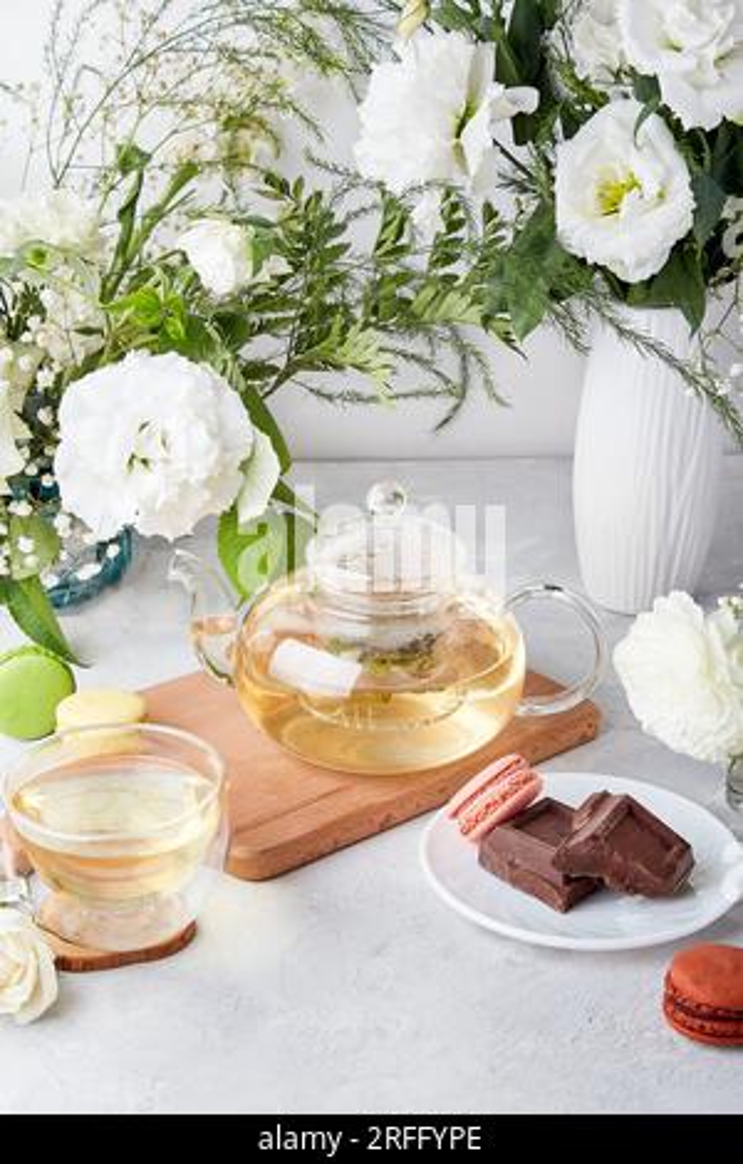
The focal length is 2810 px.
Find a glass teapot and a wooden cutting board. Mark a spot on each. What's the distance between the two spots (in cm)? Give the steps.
Glass teapot: at (380, 647), depth ≈ 127.5 cm
Wooden cutting board: at (325, 798), depth ≈ 126.0 cm
Offset across the image ≈ 7.2 cm
Depth offset = 127.5 - 126.0 = 1.5 cm
Total distance = sqrt(offset across the image^2 + depth offset^2) = sqrt(7.2^2 + 1.5^2) = 7.4 cm
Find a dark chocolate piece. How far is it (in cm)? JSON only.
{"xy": [625, 848], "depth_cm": 117.9}
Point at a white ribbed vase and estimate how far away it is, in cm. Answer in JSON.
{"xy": [645, 469], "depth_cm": 144.3}
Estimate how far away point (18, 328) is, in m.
1.377
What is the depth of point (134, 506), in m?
1.239
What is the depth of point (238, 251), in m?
1.265
